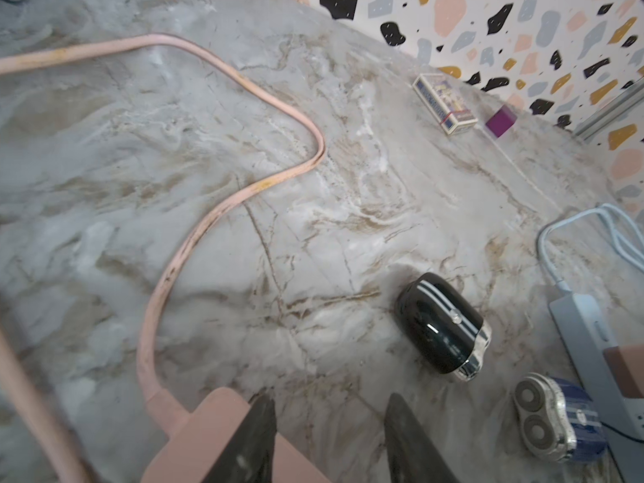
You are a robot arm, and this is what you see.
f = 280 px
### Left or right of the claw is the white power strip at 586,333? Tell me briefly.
I'd say right.

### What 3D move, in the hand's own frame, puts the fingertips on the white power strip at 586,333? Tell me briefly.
Move 255 mm right, 110 mm down and 152 mm forward.

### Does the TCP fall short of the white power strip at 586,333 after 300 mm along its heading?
No.

